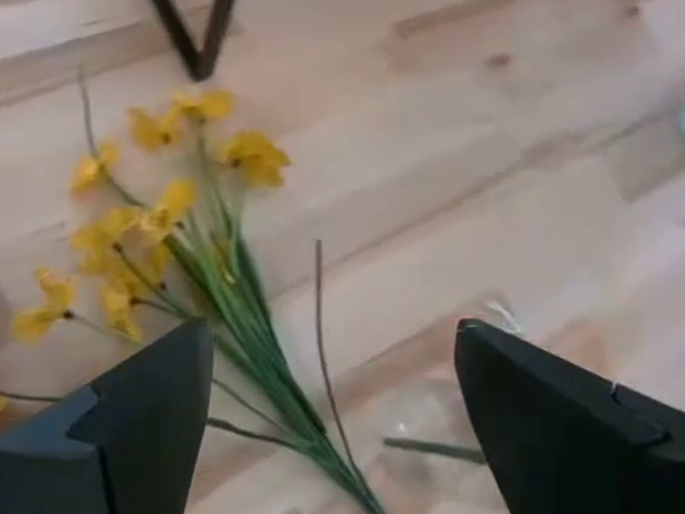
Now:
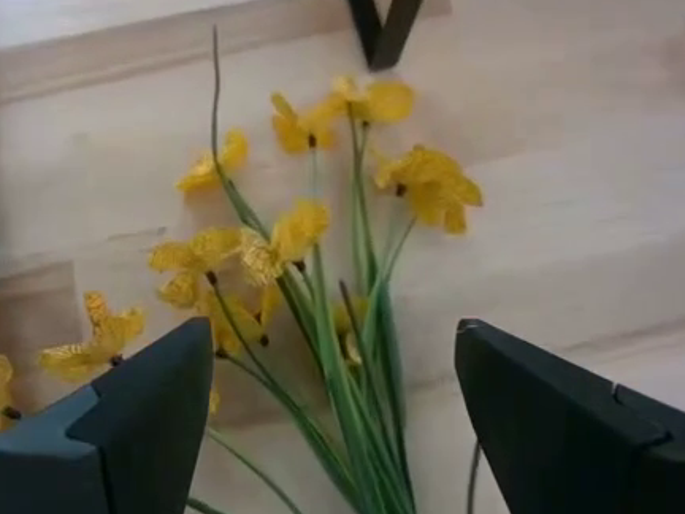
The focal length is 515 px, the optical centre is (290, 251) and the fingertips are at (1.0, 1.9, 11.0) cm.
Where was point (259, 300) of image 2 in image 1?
[153, 256]
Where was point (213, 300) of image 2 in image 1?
[120, 264]
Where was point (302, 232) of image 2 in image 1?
[178, 201]
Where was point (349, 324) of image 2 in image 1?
[221, 259]
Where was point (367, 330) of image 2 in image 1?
[234, 262]
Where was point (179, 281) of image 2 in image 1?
[93, 255]
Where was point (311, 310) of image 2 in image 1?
[195, 256]
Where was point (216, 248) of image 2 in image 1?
[118, 224]
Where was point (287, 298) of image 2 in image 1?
[172, 250]
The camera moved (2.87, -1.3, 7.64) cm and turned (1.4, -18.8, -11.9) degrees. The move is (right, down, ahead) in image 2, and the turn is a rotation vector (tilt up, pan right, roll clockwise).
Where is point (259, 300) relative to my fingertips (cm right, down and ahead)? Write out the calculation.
In image 1: (153, 256)
Lens distortion: small
With the camera's turn undone = (153, 256) rotated by (-1.4, 18.8, 11.9) degrees = (325, 258)
Shift in x = 325 - 259 = 66 px
Pixels from centre = 325 - 290 = 35 px
Depth = (focal length * move right - pixels from centre * move ahead) / shift = (515 * 2.87 - 35 * 7.64) / 66 = (1478.05 - 267.4) / 66 = 1210.65 / 66 = 18.3 cm
Right of the camera = (x - centre x) * depth / focal length = (259 - 290) * 18.3 / 515 = -1.1 cm
Down from the camera = (y - centre y) * depth / focal length = (300 - 251) * 18.3 / 515 = 1.7 cm
From the fingertips = (right, down, depth) - fingertips = (-1.1, 1.7, 18.3) - (1.0, 1.9, 11.0) = (-2.1, -0.2, 7.3) cm
Would the fingertips close on that exact spot? no
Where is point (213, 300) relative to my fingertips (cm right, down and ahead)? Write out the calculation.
In image 1: (120, 264)
Lens distortion: small
With the camera's turn undone = (120, 264) rotated by (-1.4, 18.8, 11.9) degrees = (293, 259)
Shift in x = 293 - 213 = 80 px
Pixels from centre = 293 - 290 = 3 px
Depth = (focal length * move right - pixels from centre * move ahead) / shift = (515 * 2.87 - 3 * 7.64) / 80 = (1478.05 - 22.92) / 80 = 1455.13 / 80 = 18.2 cm
Right of the camera = (x - centre x) * depth / focal length = (213 - 290) * 18.2 / 515 = -2.7 cm
Down from the camera = (y - centre y) * depth / focal length = (300 - 251) * 18.2 / 515 = 1.7 cm
From the fingertips = (right, down, depth) - fingertips = (-2.7, 1.7, 18.2) - (1.0, 1.9, 11.0) = (-3.7, -0.2, 7.2) cm
Would the fingertips close on that exact spot? no
